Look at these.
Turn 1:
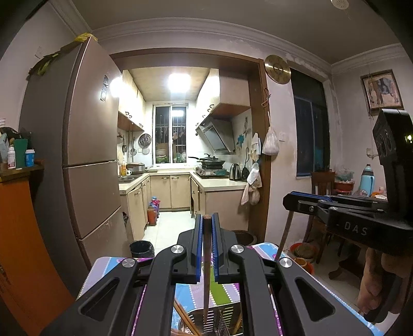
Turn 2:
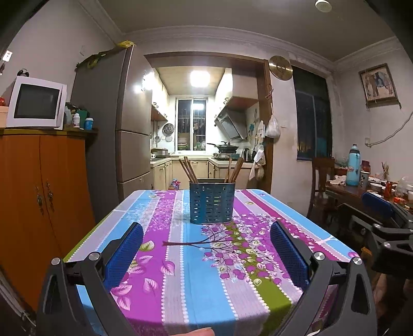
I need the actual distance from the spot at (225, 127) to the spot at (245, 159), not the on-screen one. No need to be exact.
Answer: The distance of the spot at (225, 127) from the spot at (245, 159) is about 1.1 m.
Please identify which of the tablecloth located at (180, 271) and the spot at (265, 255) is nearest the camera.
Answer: The tablecloth located at (180, 271) and the spot at (265, 255) differ in depth, and the closer of them is the tablecloth located at (180, 271).
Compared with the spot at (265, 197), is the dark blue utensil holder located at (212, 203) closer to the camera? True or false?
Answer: True.
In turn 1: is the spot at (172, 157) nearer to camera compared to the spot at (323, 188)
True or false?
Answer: False.
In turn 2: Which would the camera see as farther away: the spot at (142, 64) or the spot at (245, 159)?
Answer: Measured from the camera, the farther of the spot at (142, 64) and the spot at (245, 159) is the spot at (245, 159).
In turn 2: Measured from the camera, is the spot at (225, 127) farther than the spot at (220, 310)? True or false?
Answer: True.
